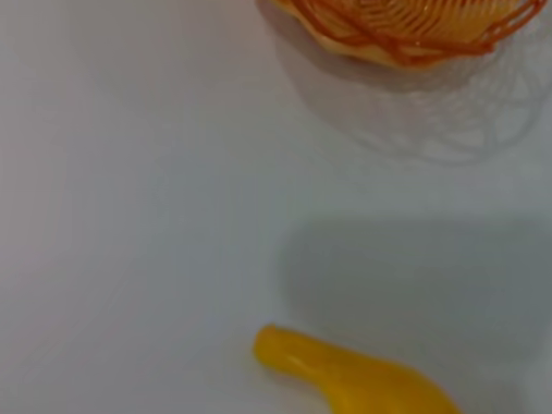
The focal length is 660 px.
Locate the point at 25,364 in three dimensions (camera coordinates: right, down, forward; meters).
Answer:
(-0.074, 0.047, 0.196)

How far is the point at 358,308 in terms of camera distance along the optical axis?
0.21 meters

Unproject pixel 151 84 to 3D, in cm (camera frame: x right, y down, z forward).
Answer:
(-4.3, -4.3, 23.3)

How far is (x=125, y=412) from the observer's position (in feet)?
0.64

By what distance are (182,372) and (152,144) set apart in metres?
0.08

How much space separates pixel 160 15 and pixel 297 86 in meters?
0.06

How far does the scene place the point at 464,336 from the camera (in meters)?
0.21

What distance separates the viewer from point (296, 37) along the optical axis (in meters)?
0.25

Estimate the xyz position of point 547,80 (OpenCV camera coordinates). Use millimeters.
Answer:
(103, -48, 252)

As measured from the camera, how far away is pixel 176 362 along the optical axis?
20.1 cm

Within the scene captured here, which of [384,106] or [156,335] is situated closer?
[156,335]

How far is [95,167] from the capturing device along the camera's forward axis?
220 millimetres

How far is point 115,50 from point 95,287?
8.5 centimetres

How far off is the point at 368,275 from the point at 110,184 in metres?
0.09

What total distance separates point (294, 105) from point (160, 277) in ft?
0.26

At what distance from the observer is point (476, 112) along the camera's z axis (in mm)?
244

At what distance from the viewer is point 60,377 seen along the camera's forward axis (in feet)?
0.64

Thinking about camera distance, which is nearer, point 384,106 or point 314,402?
point 314,402

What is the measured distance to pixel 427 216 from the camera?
0.23 m

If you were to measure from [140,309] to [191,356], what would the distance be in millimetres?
21
